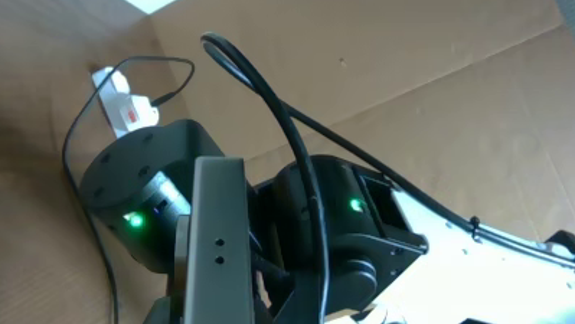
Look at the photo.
### The socket at x=128, y=114 is how far from the spot at pixel x=245, y=291? In metres, please. Format: JSON
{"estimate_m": 0.609}

### what is distance between the spot at pixel x=499, y=306 and the spot at pixel x=520, y=81
In metres, please. Format: JSON
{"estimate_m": 0.788}

### Which one is more distant from the lens: the spot at pixel x=330, y=36 or the socket at x=128, y=114? Format: JSON
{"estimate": "spot at pixel x=330, y=36"}

### How much distance lies between the spot at pixel x=265, y=20 and the spot at pixel x=146, y=153, point to point? In metres, please. Format: JSON
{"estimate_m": 0.875}

### closest to cam between the spot at pixel x=245, y=291 and the spot at pixel x=520, y=81? Format: JSON
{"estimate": "spot at pixel x=245, y=291"}

### Give me the depth of the spot at pixel x=265, y=20. In metres, please. Format: JSON
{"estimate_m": 1.044}

### I'd like the distance from the camera to the spot at pixel x=146, y=153. In metres, please. Format: JSON
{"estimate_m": 0.226}

